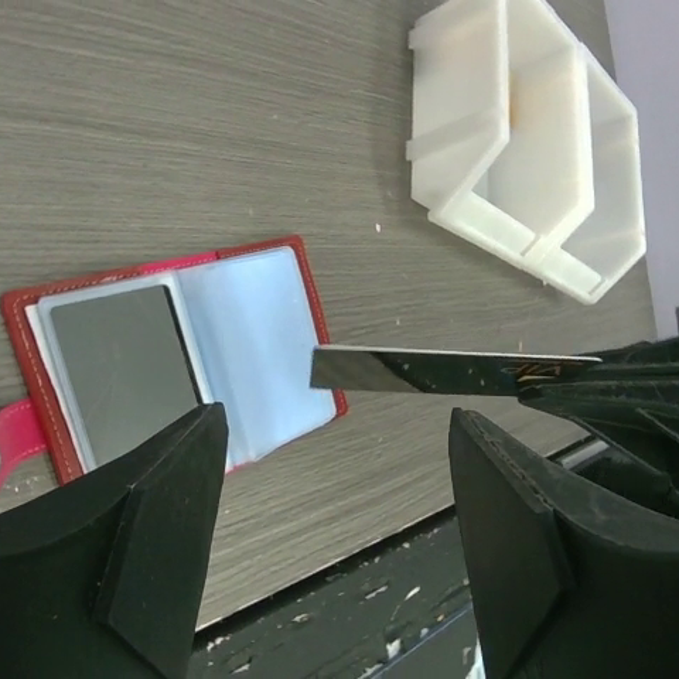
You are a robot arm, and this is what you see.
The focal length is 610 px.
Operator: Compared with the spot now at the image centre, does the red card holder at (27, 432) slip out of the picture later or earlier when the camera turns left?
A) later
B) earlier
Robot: A
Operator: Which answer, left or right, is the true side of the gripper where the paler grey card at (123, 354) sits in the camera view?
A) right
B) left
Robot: B
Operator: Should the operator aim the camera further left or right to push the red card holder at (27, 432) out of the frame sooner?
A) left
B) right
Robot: B
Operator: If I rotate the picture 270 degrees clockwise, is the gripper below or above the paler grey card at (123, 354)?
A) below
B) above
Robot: B
